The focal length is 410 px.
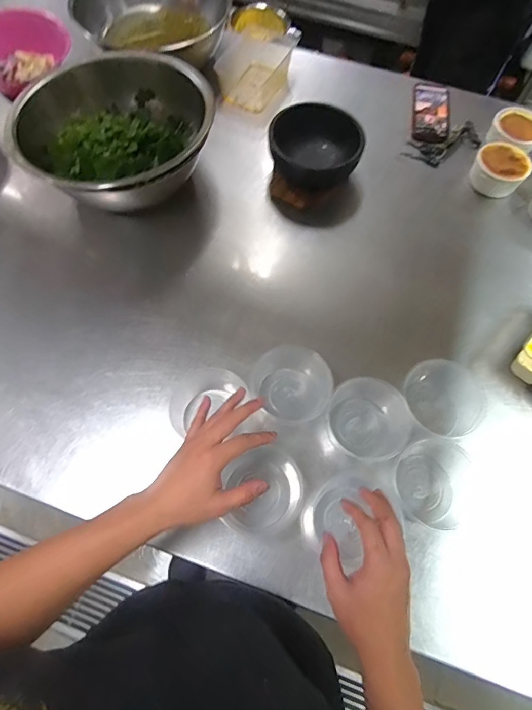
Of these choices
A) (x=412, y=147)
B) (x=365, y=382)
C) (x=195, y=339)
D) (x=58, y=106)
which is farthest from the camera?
(x=412, y=147)

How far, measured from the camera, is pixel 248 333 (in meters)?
0.68

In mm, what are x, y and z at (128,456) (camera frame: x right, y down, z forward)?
(-201, 148, 598)

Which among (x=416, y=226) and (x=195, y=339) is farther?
(x=416, y=226)

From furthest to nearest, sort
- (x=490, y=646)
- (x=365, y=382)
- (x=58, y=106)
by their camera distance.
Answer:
(x=490, y=646) > (x=58, y=106) > (x=365, y=382)

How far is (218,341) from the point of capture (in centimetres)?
67.8

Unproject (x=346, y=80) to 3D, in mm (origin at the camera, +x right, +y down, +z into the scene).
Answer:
(185, -627, 931)

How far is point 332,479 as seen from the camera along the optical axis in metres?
0.58

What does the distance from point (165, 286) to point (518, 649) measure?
1338 millimetres

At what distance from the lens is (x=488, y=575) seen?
126.7 cm

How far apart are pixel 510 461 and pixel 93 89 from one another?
4.851ft

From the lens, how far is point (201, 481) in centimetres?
41.3

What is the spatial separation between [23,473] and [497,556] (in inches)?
53.02

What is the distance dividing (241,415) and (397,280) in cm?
42.8

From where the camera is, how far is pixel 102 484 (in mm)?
581

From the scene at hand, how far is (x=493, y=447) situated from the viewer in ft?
4.39

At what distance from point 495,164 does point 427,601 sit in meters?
1.35

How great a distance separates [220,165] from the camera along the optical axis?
0.84 metres

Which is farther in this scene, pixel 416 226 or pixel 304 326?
pixel 416 226

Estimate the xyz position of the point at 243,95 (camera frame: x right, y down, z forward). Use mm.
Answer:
(-49, -576, 902)

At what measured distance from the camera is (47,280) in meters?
0.72

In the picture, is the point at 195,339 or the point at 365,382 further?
the point at 195,339

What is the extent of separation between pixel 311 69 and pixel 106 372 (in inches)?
32.56
